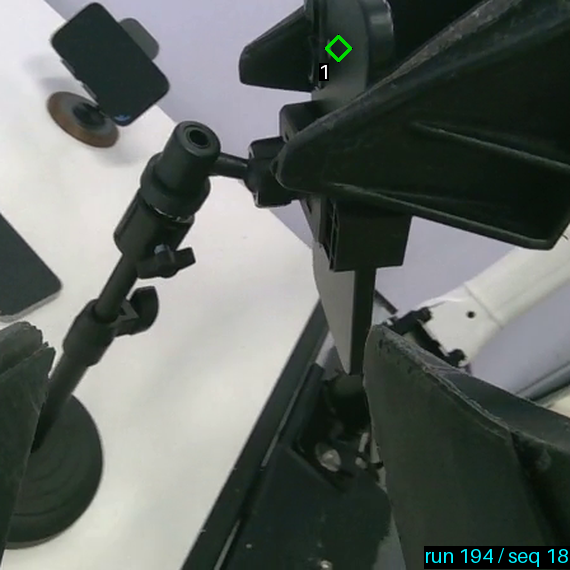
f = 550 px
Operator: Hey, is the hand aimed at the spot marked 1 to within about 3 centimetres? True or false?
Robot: false
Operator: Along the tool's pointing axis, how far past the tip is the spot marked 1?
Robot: Around 7.8 centimetres forward.
